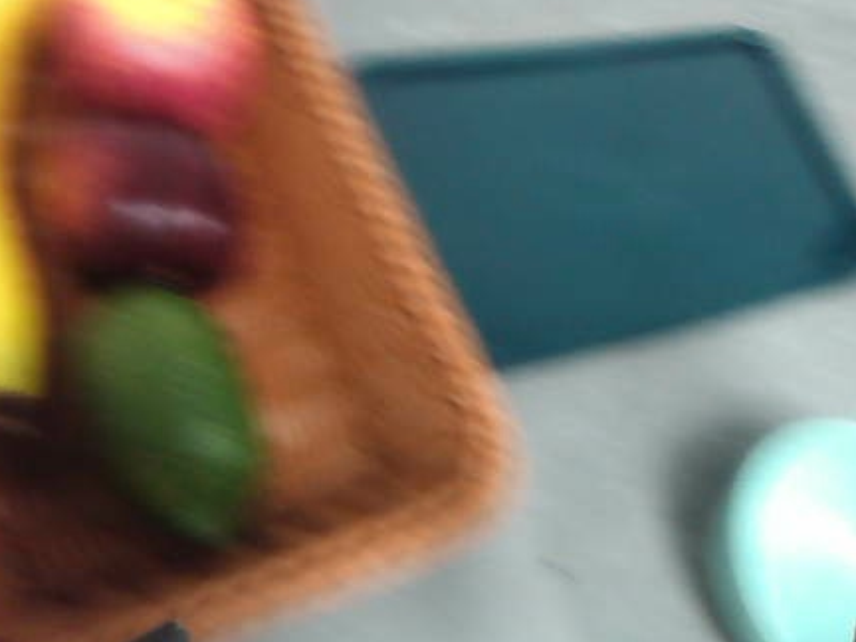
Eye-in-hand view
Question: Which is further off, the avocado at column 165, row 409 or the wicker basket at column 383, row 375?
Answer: the wicker basket

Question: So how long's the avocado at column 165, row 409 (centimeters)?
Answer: around 9.1 centimeters

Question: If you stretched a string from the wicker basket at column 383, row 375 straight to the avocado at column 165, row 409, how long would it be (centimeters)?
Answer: around 8.6 centimeters

